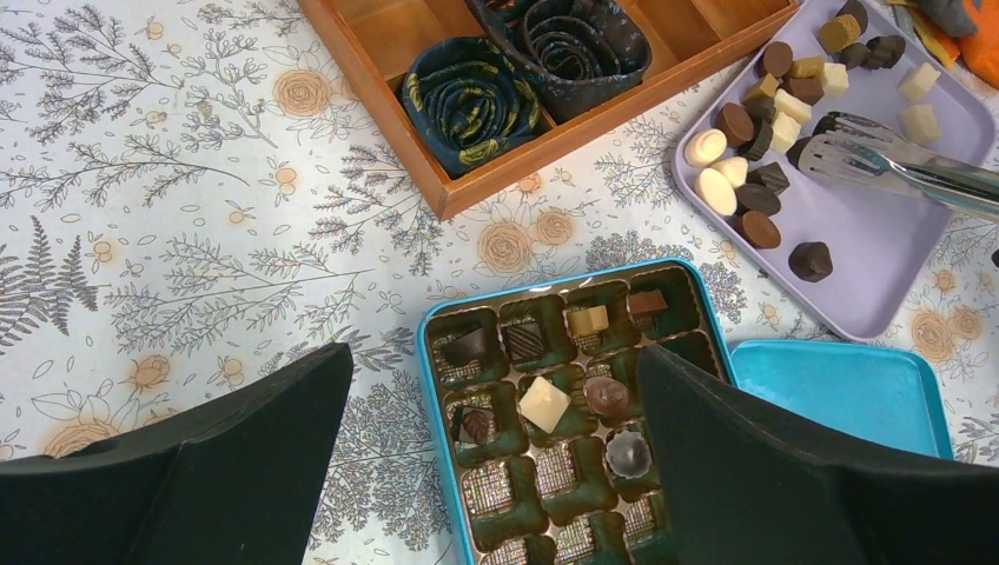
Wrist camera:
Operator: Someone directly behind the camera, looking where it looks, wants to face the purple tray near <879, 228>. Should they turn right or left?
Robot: right
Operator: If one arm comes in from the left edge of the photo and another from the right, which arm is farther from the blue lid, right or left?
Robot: left
